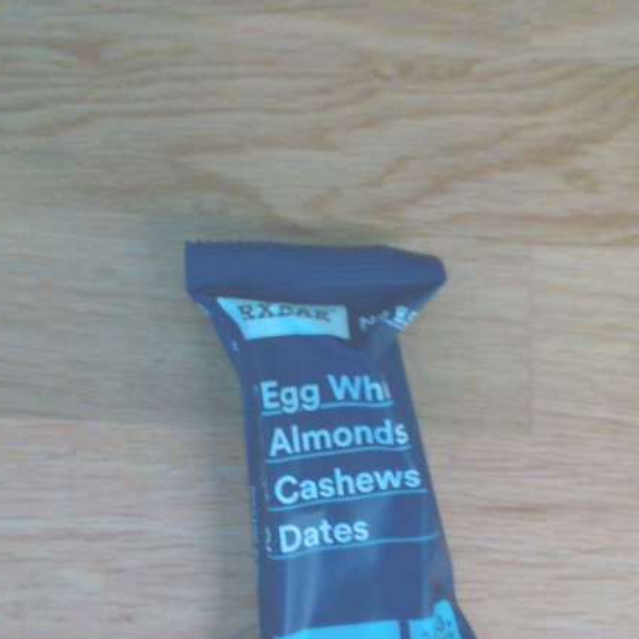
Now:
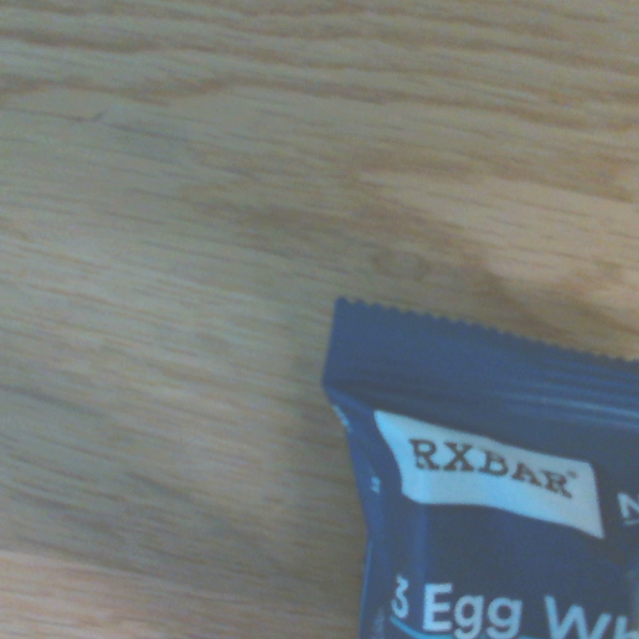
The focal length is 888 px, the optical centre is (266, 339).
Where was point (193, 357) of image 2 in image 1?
[95, 282]
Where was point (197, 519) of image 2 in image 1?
[113, 380]
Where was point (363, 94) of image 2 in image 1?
[171, 112]
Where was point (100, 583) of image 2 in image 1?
[59, 430]
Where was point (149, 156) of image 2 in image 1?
[49, 167]
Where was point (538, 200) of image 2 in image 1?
[284, 157]
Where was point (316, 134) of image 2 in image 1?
[147, 139]
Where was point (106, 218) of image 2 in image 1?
[29, 207]
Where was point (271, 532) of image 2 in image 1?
[160, 381]
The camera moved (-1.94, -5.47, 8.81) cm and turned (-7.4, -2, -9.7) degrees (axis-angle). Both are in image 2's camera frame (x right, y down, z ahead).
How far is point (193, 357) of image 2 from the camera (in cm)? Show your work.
Same point in image 1: (95, 282)
Lens distortion: small
With the camera's turn undone = (95, 282) rotated by (7.4, 2, 9.7) degrees = (146, 140)
Shift in y = 140 - 357 = -217 px
Pixels from centre = 140 - 339 = -199 px
Depth = (focal length * move down - pixels from centre * move ahead) / shift = (888 * (-5.47) - (-199) * 8.81) / (-217) = (-4857.36 - (-1753.19)) / (-217) = -3104.17 / (-217) = 14.3 cm
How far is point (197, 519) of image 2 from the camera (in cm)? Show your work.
Same point in image 1: (113, 380)
Lens distortion: small
With the camera's turn undone = (113, 380) rotated by (7.4, 2, 9.7) degrees = (149, 242)
Shift in y = 242 - 519 = -277 px
Pixels from centre = 242 - 339 = -97 px
Depth = (focal length * move down - pixels from centre * move ahead) / shift = (888 * (-5.47) - (-97) * 8.81) / (-277) = (-4857.36 - (-854.57)) / (-277) = -4002.79 / (-277) = 14.5 cm
